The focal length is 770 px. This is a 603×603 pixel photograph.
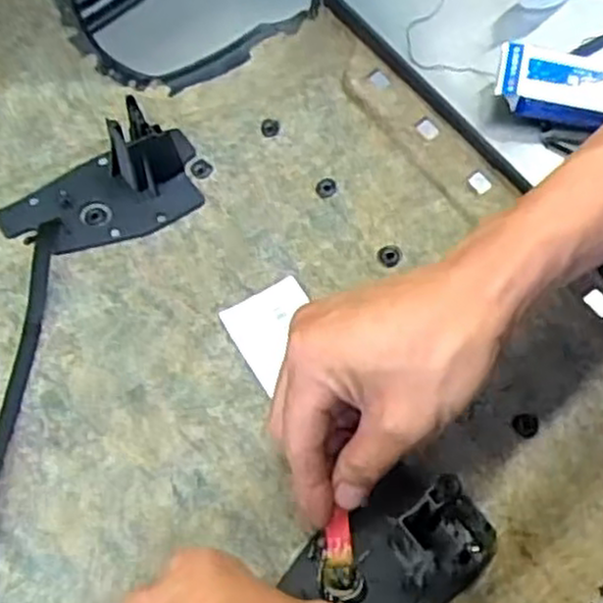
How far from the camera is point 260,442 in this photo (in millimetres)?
403

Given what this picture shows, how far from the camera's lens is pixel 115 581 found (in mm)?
365

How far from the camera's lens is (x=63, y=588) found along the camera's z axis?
359 mm

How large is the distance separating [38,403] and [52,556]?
0.261ft

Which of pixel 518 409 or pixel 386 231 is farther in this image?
pixel 386 231

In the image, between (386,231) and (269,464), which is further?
(386,231)

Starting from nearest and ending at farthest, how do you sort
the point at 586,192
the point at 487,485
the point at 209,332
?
1. the point at 586,192
2. the point at 487,485
3. the point at 209,332

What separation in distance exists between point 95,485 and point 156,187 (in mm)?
185

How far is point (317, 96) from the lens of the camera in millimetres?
496

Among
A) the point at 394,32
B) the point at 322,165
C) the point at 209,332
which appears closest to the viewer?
the point at 209,332

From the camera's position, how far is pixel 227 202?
0.476m

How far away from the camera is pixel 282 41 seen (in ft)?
1.816

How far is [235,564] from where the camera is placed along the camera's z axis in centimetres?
30.8

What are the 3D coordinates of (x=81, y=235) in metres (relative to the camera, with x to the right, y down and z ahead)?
(-0.129, -0.039, 0.456)

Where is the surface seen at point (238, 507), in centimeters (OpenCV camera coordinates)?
(-3.2, 10.4, 38.7)

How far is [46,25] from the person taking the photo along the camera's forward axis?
48.6 centimetres

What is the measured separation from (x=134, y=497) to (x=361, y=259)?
0.605ft

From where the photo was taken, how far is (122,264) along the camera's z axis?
452 millimetres

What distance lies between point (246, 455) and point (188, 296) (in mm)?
102

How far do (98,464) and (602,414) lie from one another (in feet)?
0.857

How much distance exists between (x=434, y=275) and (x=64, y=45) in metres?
0.304

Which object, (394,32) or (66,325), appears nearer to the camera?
(66,325)

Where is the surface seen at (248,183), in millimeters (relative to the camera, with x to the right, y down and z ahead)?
(-33, -73, 481)
